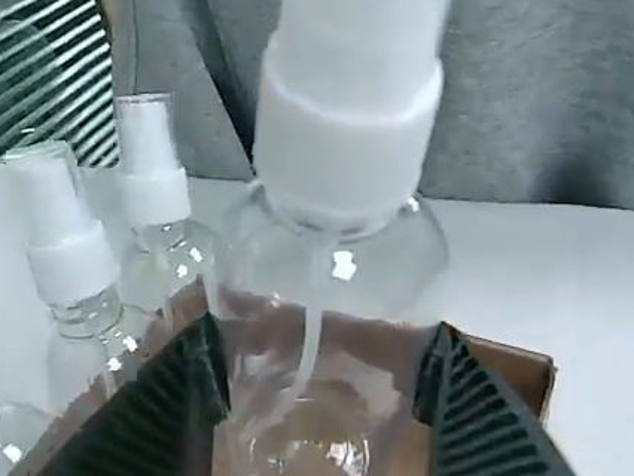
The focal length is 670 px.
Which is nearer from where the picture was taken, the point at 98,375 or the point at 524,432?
the point at 524,432

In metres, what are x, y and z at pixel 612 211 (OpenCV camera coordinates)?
(0.184, -0.016, 0.417)

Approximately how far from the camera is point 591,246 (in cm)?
39.2

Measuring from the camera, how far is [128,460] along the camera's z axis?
3.78 inches

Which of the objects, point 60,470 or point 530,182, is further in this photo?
point 530,182

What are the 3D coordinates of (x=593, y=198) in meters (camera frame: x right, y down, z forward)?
(0.170, -0.024, 0.413)

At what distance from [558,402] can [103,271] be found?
20.7 cm

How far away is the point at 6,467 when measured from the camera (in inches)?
7.12

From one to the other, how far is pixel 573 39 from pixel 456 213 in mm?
127

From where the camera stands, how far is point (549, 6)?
0.343 m

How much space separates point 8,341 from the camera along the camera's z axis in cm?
36.8

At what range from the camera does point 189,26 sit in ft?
1.399

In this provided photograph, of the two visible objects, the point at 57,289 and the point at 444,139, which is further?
the point at 444,139

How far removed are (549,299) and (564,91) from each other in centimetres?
11.5

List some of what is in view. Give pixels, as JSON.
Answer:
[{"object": "clear bottle", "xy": [332, 271]}]

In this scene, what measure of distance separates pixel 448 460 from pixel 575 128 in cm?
32.9

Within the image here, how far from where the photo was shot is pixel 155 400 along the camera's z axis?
0.362 ft

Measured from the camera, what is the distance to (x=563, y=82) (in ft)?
1.206
